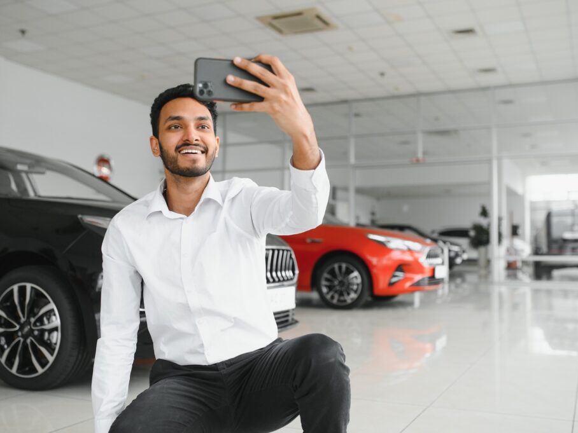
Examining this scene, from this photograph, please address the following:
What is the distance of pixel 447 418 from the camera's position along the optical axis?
2.76 m

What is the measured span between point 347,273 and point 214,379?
534 cm

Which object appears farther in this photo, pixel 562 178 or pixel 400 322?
pixel 562 178

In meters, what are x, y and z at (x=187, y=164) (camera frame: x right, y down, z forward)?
(-0.27, -0.14, 1.65)

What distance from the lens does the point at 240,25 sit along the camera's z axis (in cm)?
894

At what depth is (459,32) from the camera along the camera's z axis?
29.9ft

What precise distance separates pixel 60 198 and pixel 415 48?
24.8 ft

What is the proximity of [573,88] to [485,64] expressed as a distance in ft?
8.07

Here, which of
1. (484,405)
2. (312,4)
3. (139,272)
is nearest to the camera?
(139,272)

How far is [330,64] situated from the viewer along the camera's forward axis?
429 inches

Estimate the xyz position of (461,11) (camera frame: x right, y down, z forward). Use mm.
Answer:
(2260, -2691, 8318)

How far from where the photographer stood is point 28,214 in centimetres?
320

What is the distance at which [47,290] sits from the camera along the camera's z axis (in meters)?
3.01

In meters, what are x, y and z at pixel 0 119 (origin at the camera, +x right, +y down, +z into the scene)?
(-4.85, -1.64, 10.48)

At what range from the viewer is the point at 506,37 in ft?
30.6

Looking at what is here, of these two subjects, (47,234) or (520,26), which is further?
(520,26)

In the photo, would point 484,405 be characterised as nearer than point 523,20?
Yes

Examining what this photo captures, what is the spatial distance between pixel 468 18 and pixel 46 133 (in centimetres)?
748

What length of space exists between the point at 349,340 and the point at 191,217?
3382 mm

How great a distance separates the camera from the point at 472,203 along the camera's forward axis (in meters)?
28.2

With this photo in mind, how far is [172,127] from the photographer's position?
1672mm

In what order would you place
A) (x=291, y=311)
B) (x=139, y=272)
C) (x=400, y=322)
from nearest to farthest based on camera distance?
(x=139, y=272)
(x=291, y=311)
(x=400, y=322)

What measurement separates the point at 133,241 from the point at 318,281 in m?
5.44
